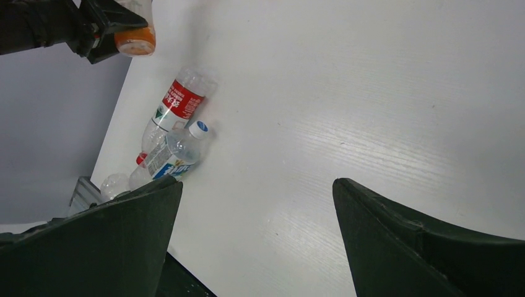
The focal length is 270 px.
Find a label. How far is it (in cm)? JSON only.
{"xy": [181, 101], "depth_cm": 49.0}
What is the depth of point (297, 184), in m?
0.395
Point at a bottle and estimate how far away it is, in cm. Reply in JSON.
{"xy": [172, 158], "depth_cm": 46.5}
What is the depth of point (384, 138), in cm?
34.1
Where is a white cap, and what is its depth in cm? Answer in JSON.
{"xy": [197, 129], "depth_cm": 46.4}
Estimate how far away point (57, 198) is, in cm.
72.8
